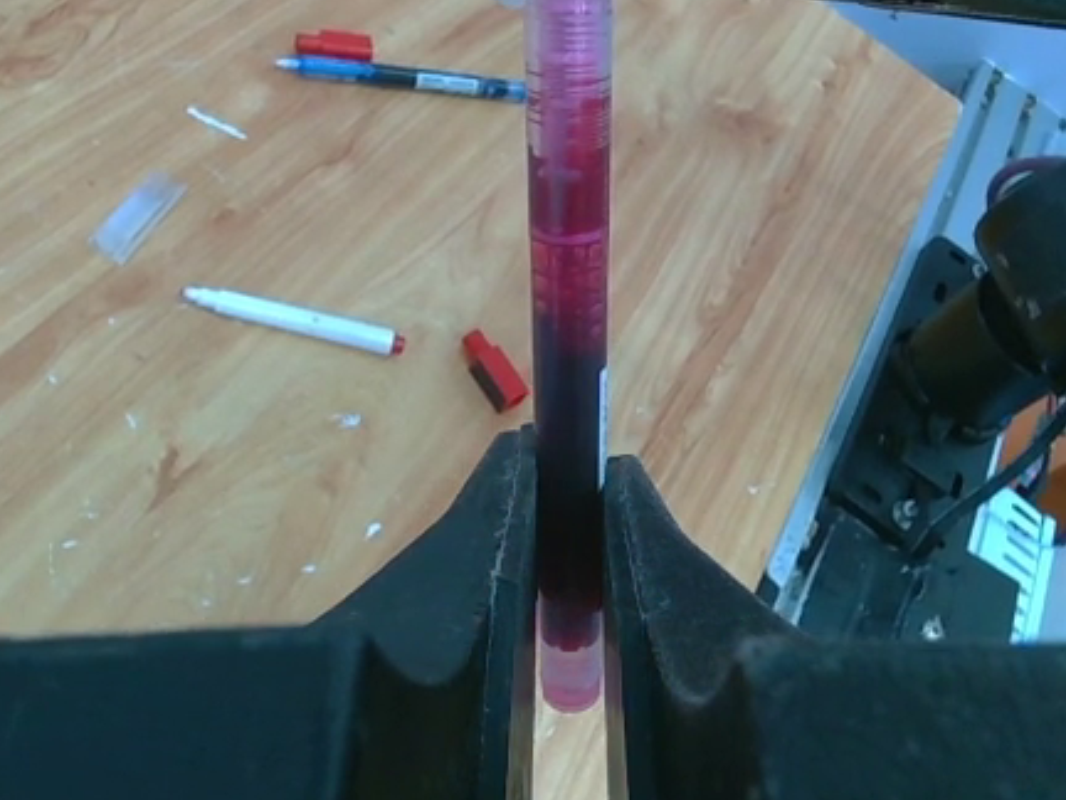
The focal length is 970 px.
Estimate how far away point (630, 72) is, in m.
0.525
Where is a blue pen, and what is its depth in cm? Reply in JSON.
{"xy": [312, 65], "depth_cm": 43.0}
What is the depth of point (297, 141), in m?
0.414
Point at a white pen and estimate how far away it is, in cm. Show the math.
Pixel: (270, 312)
Endpoints: (183, 291), (403, 346)
Size in pixels = sqrt((403 - 183)^2 + (346 - 291)^2) = 227 px
True size ≈ 8.3 cm
Distance = focal length * true size / size in pixels = 970 * 8.3 / 227 = 35.5 cm
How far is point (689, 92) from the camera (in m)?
0.536
